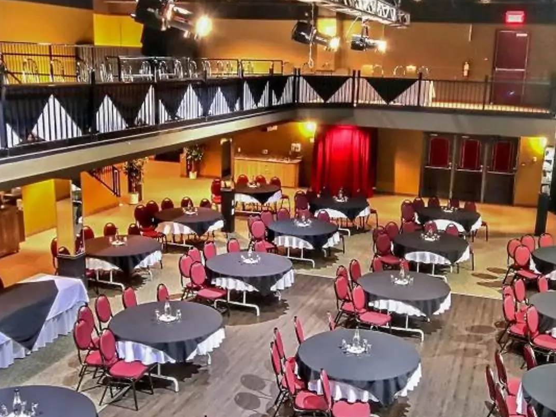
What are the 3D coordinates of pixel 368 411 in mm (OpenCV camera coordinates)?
(1135, 2496, 8128)

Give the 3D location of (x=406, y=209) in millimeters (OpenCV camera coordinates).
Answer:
(3304, 42, 16773)

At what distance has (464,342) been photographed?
11559 millimetres

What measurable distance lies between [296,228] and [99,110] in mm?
5582

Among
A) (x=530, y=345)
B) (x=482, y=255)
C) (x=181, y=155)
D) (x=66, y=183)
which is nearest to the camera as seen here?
(x=530, y=345)

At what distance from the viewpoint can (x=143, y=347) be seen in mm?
9818

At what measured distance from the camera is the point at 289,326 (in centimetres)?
1227

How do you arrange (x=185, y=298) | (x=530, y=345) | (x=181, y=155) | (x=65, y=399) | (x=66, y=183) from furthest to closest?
(x=181, y=155) → (x=66, y=183) → (x=185, y=298) → (x=530, y=345) → (x=65, y=399)

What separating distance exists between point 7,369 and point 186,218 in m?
6.44

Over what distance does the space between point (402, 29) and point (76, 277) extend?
587 inches

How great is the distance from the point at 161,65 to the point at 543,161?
1110 centimetres

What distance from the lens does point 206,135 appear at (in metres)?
15.1

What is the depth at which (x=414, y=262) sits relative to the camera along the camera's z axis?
572 inches

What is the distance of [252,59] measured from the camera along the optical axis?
2457 centimetres

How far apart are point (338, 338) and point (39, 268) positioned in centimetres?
917

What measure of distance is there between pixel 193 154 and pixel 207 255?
1001 centimetres

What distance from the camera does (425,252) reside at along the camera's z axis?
14.0 m

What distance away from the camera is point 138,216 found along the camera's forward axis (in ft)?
56.0

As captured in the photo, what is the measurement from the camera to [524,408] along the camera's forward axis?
7965 mm

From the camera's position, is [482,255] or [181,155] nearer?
[482,255]

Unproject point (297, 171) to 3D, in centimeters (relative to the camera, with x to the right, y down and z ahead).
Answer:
(81, -133, 2423)

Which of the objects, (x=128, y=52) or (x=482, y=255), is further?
(x=128, y=52)

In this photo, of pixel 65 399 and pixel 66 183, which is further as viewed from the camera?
pixel 66 183
